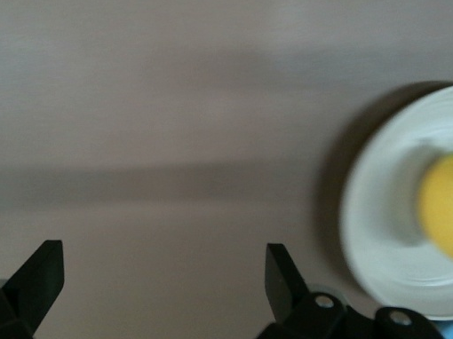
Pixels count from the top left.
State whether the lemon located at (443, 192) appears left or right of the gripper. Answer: right
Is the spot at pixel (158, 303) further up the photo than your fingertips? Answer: no
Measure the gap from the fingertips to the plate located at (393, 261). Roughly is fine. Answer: roughly 22 cm
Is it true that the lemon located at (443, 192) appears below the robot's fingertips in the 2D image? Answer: no
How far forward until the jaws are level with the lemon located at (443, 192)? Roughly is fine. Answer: roughly 8 cm
